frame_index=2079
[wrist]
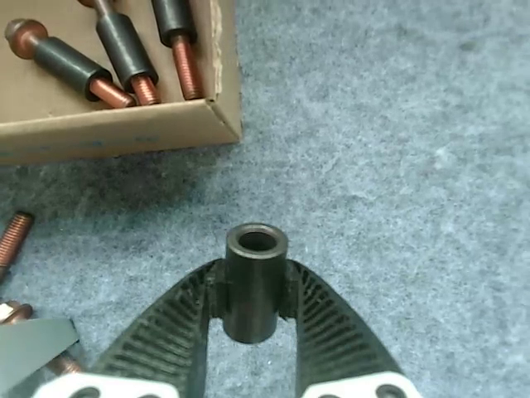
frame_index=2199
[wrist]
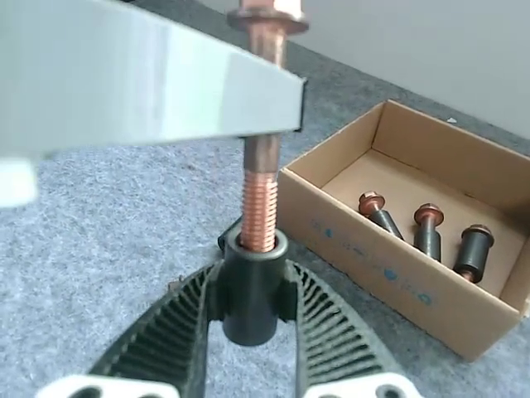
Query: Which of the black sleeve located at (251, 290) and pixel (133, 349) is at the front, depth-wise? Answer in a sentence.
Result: Pixel (133, 349) is closer to the camera.
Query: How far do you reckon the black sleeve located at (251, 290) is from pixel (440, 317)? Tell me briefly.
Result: Approximately 15.0 centimeters.
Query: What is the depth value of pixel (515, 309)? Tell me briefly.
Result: Somewhere near 17.9 centimeters.
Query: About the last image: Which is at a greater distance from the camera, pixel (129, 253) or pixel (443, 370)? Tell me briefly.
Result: Probably pixel (129, 253).
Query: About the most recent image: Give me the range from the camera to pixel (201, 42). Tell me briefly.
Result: Roughly 6.3 centimeters.
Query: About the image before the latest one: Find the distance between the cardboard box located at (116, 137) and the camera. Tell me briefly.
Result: About 15.7 centimeters.
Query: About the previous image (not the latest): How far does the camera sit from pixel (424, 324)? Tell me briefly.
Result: Estimated at 16.5 centimeters.
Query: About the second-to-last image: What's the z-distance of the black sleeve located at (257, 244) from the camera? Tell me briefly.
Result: Somewhere near 11.1 centimeters.
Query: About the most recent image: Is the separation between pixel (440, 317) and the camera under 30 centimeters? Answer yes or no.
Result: yes
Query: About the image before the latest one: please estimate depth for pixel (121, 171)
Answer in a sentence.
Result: The depth is 19.2 centimeters.
